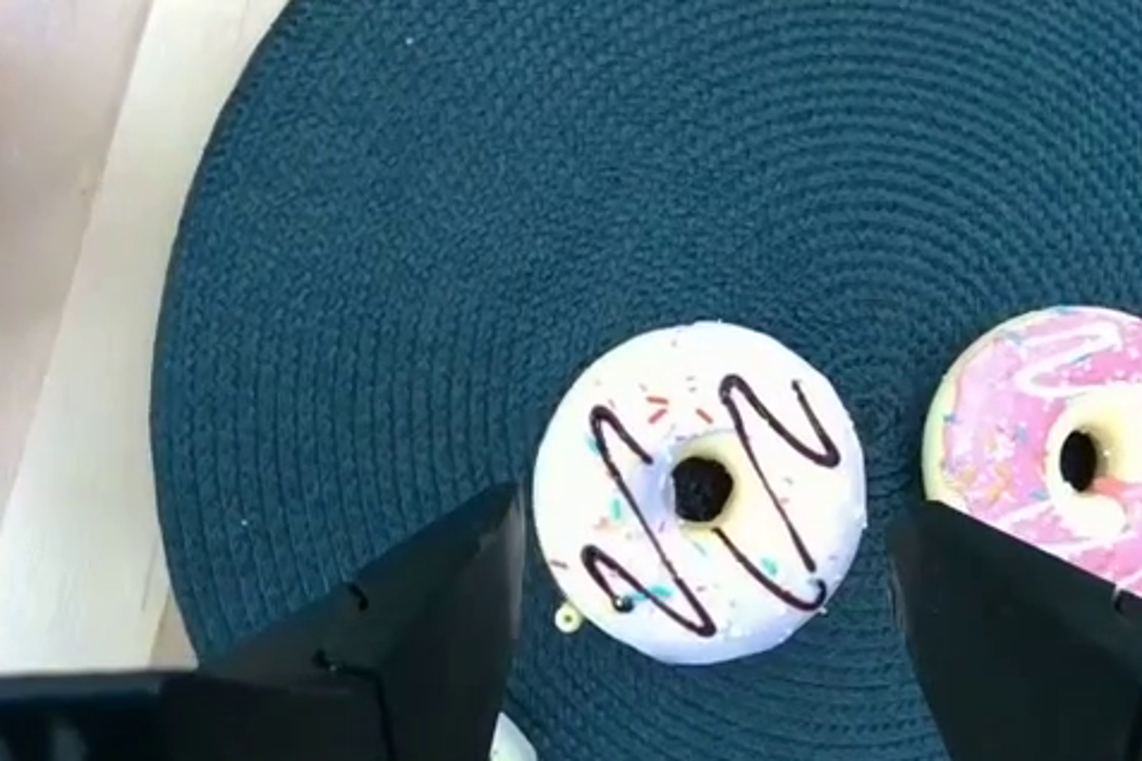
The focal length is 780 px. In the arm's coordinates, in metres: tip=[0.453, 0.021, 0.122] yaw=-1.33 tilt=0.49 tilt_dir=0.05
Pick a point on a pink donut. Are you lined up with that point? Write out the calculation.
Pink donut: at (1080, 451)
Going straight down, the gripper lands at: (656, 511)
Offset right in the picture: about 0.118 m
Offset up in the picture: about 0.014 m
Picture right, in the arm's axes = (cos(yaw), sin(yaw)) = (cos(-1.33), sin(-1.33)) = (0.238, -0.971)
Picture up, in the arm's axes = (-sin(yaw), cos(yaw)) = (0.971, 0.238)
Move = offset right * picture right + offset up * picture up = 0.118 * (0.238, -0.971) + 0.014 * (0.971, 0.238) = (0.042, -0.111) m
Target = tip + move = (0.453, 0.021) + (0.042, -0.111) = (0.495, -0.090) m
Length of the move = sqrt(0.042^2 + (-0.111)^2) = 0.119 m
Lined up (within 0.02 m)? 0.119 >= 0.02, so no
